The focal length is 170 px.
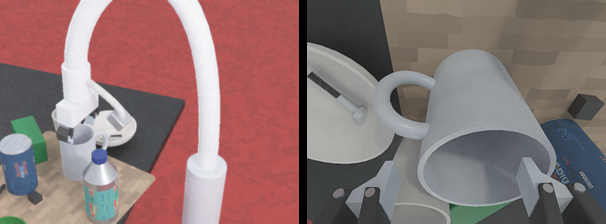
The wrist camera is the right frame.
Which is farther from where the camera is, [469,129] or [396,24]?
[396,24]

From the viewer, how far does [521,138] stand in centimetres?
13.4

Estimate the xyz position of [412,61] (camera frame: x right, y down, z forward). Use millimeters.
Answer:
(-40, -46, 160)

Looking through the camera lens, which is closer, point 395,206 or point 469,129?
point 469,129

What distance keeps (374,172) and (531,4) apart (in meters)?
0.28

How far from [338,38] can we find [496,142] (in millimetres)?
163

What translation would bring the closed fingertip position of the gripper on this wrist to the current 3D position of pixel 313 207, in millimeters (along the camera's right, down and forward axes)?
(-269, 143, 219)

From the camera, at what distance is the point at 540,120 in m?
0.21

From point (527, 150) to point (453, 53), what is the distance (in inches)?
4.00

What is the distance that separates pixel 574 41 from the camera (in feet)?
0.51

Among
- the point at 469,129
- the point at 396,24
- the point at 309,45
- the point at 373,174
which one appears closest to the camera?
the point at 469,129

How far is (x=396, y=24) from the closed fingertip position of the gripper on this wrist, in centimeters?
12.2

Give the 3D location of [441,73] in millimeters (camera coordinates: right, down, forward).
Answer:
(-12, -31, 141)

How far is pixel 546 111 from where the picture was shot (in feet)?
0.66

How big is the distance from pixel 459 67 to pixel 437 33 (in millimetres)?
41

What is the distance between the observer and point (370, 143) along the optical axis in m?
0.20

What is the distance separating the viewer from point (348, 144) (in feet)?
0.65

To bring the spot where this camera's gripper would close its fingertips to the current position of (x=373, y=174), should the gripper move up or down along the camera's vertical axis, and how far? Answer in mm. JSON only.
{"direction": "down", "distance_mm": 60}

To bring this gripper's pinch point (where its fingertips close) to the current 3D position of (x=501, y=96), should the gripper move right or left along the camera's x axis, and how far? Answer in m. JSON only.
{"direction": "right", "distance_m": 0.024}

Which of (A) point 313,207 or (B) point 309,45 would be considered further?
(A) point 313,207

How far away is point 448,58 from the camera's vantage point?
0.15 m

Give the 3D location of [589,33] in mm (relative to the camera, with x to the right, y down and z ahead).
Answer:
(113, -67, 150)

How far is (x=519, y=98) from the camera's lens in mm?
105

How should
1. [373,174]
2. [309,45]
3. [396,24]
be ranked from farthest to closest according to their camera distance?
[373,174], [396,24], [309,45]

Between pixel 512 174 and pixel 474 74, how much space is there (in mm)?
77

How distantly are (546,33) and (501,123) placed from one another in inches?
4.58

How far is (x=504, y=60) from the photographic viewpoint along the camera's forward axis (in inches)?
6.39
